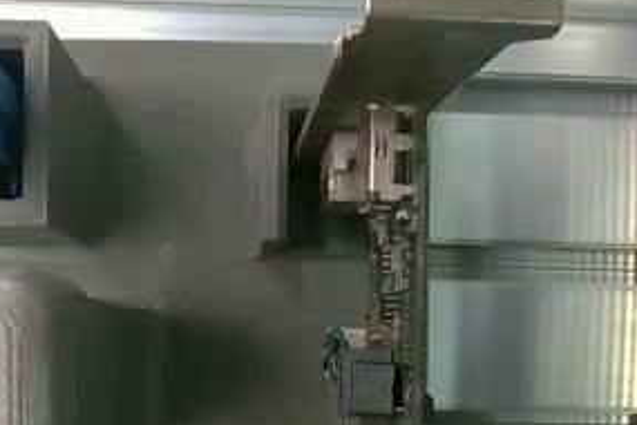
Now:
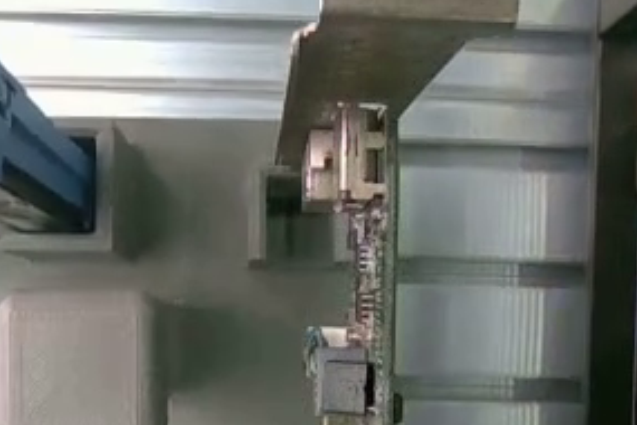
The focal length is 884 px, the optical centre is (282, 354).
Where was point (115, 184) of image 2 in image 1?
[53, 124]
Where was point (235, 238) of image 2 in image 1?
[244, 211]
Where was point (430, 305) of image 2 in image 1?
[516, 311]
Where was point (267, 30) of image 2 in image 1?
out of view
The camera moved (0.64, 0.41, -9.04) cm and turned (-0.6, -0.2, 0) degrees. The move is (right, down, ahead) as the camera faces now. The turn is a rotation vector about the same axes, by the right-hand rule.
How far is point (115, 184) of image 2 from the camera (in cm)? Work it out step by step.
Match in image 1: (53, 124)
Lens distortion: small
With the camera's turn undone = (53, 124) rotated by (0.6, 0.2, 0) degrees = (56, 114)
Disparity in y = 114 - 184 = -70 px
Pixels from centre = 114 - 354 = -240 px
Depth = (focal length · move down - pixels from centre · move ahead) / disparity = (884 · 0.41 - (-240) · (-9.04)) / (-70) = (362.44 - 2169.6) / (-70) = -1807.16 / (-70) = 25.8 cm
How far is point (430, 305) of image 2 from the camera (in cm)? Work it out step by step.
Match in image 1: (516, 311)
Lens distortion: small
With the camera's turn undone = (516, 311) rotated by (0.6, 0.2, 0) degrees = (519, 302)
Disparity in x = 519 - 430 = 89 px
Pixels from centre = 519 - 282 = 237 px
Depth = (focal length · move right - pixels from centre · move ahead) / disparity = (884 · 0.64 - 237 · (-9.04)) / 89 = (565.76 - (-2142.48)) / 89 = 2708.24 / 89 = 30.4 cm
